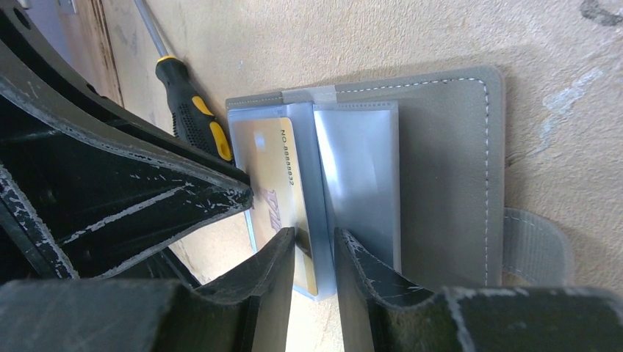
Let me know the depth of the spot at pixel (465, 25).
Answer:
90 mm.
How much further from the camera does the spot at pixel (452, 199) appear to be than the spot at pixel (570, 15)?
Answer:
33 mm.
Quick one: depth of the spot at pixel (225, 77)?
Answer:
194 mm.
In the actual world, the spot at pixel (570, 15) is how far from the spot at pixel (551, 301)?
Answer:
74 mm.
How far is the spot at pixel (428, 180) from me, looking through this camera?
Answer:
111 mm.
